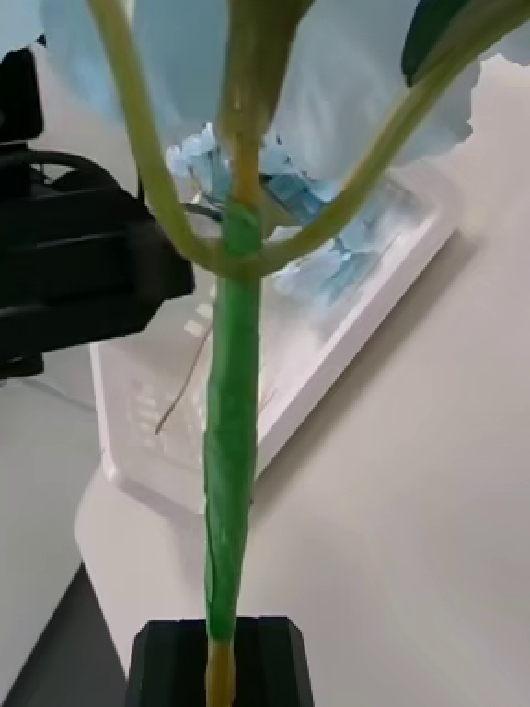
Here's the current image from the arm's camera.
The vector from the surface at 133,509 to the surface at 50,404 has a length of 167.4 cm.
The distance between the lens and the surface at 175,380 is 81.4 cm.
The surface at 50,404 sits 240.4 cm from the camera.
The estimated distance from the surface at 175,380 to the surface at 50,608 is 211.5 cm.
